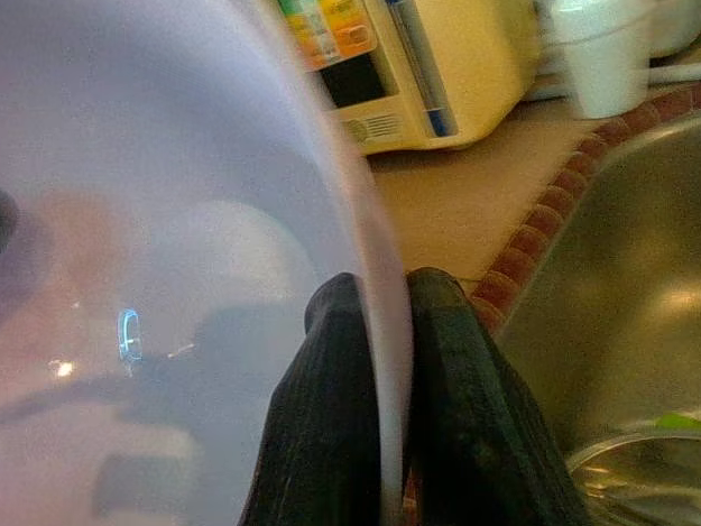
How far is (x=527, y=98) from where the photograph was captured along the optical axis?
0.343 meters

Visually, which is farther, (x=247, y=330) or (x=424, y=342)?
(x=247, y=330)

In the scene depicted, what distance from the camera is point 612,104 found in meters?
0.281

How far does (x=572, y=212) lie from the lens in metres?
0.265

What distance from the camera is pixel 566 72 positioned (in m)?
0.276

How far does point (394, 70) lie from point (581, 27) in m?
0.110

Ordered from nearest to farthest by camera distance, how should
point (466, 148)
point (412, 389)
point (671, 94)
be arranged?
1. point (412, 389)
2. point (671, 94)
3. point (466, 148)

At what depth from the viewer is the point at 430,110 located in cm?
29.4

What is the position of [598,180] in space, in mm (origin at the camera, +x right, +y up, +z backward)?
(152, 51, -275)

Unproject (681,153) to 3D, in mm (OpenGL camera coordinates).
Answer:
(196, 65, -266)

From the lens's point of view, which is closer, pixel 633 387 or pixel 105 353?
pixel 105 353

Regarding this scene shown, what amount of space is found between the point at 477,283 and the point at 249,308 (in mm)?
137

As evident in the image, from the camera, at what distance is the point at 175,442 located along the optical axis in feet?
0.405

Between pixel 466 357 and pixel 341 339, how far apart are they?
18 millimetres

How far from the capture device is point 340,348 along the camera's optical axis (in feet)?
0.213

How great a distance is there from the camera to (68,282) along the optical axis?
127mm

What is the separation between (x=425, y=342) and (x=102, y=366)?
0.104 m

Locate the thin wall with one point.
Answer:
[377,331]
